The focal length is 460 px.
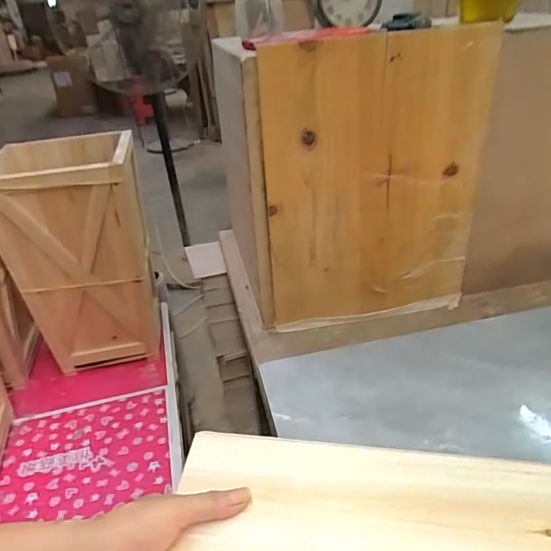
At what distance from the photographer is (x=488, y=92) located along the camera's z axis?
0.552 meters

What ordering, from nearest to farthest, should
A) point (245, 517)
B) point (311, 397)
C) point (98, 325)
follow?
point (245, 517) < point (311, 397) < point (98, 325)

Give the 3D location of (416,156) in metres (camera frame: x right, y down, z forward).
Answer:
(0.175, -0.149, 0.576)

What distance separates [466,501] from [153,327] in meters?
0.728

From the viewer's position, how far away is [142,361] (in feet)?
3.306

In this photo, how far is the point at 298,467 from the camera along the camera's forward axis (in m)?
0.422

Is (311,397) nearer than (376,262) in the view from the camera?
Yes

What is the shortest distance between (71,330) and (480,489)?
0.810 m

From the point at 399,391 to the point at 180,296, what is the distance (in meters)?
1.556

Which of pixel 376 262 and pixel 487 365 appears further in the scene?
pixel 376 262

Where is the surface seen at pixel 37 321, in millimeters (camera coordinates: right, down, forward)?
(-471, 90, 916)

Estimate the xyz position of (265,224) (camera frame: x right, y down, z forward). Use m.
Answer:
(-0.013, -0.066, 0.595)

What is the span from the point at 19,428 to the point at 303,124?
0.772m

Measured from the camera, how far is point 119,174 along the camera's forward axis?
79.6cm

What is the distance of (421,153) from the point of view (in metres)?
0.575

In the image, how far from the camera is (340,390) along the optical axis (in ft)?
1.799

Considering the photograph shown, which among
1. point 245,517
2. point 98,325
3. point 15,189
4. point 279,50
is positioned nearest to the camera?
point 245,517

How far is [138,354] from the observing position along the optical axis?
3.292ft

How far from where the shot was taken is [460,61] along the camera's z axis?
53.2 centimetres

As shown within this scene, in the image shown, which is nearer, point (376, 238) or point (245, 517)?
point (245, 517)

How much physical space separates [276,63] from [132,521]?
0.447 metres

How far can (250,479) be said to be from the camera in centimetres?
41.1

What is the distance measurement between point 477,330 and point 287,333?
0.263 metres
